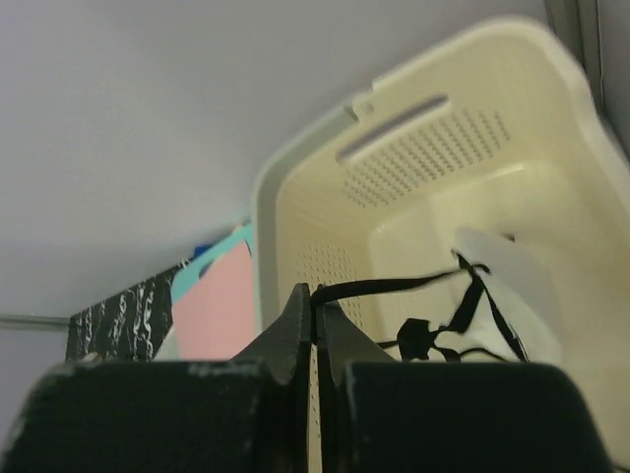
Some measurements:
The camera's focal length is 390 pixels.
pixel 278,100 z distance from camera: 15.4 in
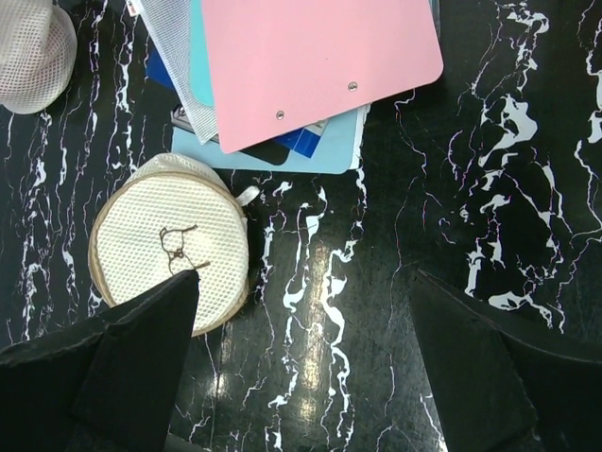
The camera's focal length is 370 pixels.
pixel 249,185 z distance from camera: 15.1 in
